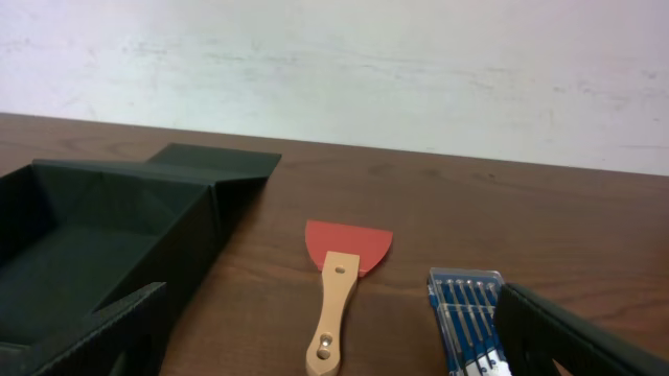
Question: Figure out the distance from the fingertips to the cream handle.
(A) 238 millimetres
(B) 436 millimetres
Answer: A

